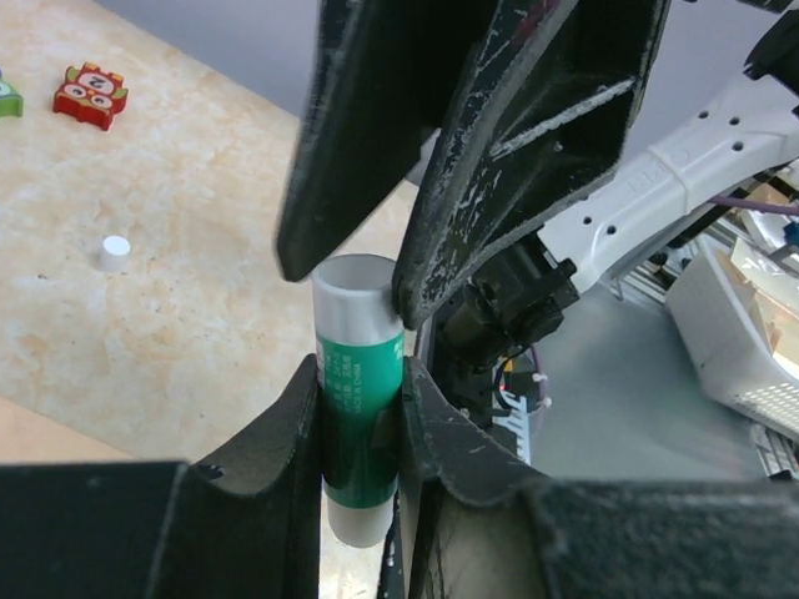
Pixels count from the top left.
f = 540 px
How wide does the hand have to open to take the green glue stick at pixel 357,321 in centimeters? about 1.6 centimeters
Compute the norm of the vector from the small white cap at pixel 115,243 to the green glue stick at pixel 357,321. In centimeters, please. about 36.1 centimeters
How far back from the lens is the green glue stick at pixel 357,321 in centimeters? about 10.6 centimeters
